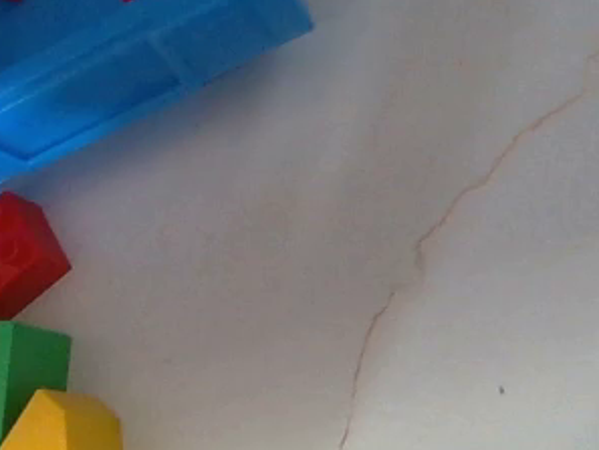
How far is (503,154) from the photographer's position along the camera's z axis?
242mm

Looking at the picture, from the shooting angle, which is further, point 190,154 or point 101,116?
point 190,154

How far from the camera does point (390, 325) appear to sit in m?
0.238

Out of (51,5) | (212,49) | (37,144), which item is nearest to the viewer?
(212,49)

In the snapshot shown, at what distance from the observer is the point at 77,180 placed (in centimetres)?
29.5

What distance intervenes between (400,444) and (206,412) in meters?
0.064

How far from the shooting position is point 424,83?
25.7 centimetres

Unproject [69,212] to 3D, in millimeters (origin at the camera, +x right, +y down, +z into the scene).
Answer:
(-85, -4, 292)

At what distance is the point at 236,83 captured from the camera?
28.2cm

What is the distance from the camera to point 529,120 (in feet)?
0.795

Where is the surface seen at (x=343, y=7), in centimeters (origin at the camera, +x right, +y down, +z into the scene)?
(1.4, -7.2, 27.6)

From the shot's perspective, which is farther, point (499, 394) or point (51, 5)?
point (51, 5)

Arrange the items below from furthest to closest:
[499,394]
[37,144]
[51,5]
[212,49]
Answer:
[51,5]
[37,144]
[212,49]
[499,394]

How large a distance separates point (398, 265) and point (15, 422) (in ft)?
0.431

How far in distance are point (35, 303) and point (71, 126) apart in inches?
2.78

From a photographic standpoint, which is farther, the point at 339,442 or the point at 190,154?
the point at 190,154

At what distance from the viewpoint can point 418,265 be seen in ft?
0.790

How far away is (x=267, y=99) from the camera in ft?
0.906

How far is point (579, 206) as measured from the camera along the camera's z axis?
230mm

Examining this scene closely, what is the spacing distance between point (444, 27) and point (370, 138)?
1.65 inches

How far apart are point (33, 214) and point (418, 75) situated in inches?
5.65

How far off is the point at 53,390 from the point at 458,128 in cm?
15.0

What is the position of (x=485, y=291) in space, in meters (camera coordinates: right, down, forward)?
(0.053, 0.020, 0.232)
